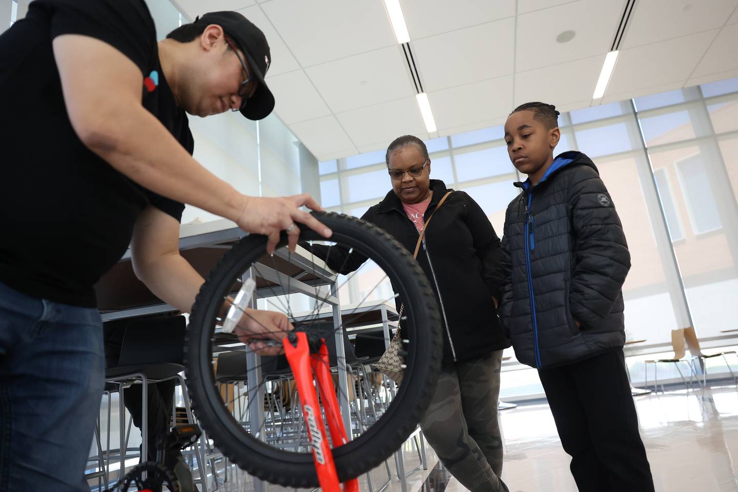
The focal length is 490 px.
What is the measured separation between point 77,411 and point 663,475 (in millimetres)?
2534

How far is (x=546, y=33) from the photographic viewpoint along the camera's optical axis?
491 cm

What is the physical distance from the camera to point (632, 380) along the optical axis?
23.8ft

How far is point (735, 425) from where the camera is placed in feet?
10.9

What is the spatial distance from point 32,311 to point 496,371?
54.5 inches

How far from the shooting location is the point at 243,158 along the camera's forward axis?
19.4 feet

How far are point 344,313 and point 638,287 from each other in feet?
19.4

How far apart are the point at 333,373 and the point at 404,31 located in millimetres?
3411

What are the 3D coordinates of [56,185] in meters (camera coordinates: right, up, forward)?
(-0.42, 0.08, 0.65)

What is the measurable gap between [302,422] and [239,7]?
3375 millimetres

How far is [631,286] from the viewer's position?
7.25m

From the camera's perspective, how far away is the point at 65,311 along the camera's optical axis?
710mm

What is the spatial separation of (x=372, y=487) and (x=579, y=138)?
265 inches

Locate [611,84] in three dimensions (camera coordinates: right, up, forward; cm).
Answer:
(307, 204, 618)

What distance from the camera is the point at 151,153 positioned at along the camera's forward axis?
655mm

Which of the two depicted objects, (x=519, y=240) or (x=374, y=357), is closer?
(x=519, y=240)

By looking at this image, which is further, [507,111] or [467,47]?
[507,111]

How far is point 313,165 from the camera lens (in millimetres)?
8219

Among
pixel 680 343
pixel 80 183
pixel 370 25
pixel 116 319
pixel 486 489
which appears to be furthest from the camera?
pixel 680 343

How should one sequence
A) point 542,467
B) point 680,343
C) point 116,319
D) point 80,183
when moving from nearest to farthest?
point 80,183 < point 116,319 < point 542,467 < point 680,343

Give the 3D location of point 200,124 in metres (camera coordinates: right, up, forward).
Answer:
(-1.69, 1.21, 4.89)

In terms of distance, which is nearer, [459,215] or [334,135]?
[459,215]

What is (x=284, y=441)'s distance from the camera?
11.5 feet
